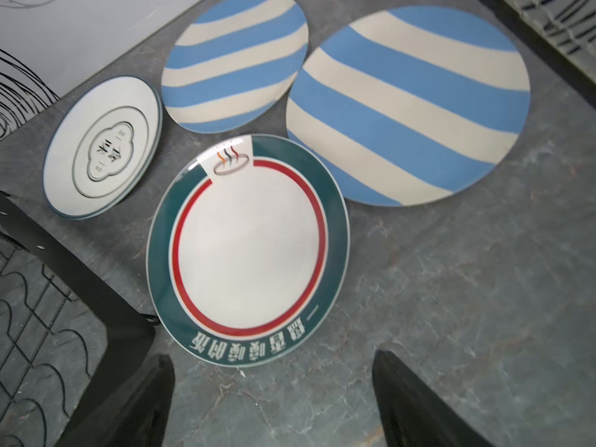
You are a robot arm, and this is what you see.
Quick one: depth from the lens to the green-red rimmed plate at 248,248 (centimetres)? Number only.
24.1

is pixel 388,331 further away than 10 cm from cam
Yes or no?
yes

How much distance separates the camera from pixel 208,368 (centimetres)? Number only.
22.5

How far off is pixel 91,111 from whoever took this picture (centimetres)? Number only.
34.2

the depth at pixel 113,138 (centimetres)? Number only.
32.6

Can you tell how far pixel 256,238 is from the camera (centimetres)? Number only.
24.2

